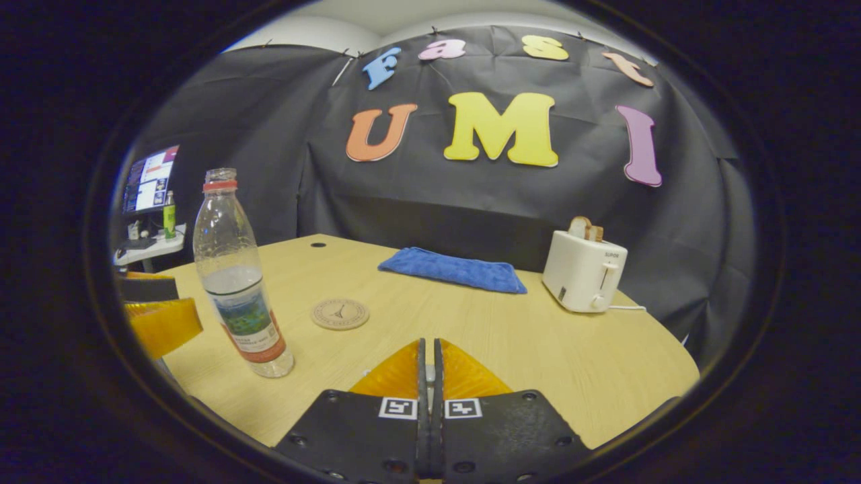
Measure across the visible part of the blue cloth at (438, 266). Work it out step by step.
Physical size ≈ 34.6 cm
Endpoints: (391, 258), (519, 280)
Size in the image = √((519 - 391)² + (280 - 258)²) = 130 px
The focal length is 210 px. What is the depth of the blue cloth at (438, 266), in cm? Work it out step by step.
Distance = focal length × physical size / size in the image = 210 × 34.6 / 130 = 55.9 cm
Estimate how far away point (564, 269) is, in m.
0.408
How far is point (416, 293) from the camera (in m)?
0.425
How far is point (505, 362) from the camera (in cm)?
22.6
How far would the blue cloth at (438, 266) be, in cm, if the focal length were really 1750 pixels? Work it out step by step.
Distance = focal length × physical size / size in the image = 1750 × 34.6 / 130 = 465.8 cm
